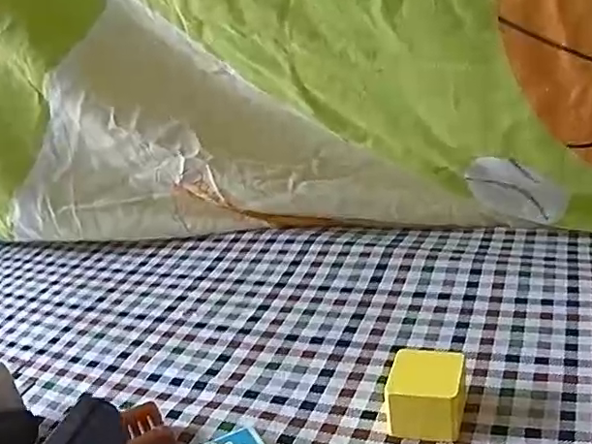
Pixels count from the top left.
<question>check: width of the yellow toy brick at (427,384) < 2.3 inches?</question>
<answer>yes</answer>
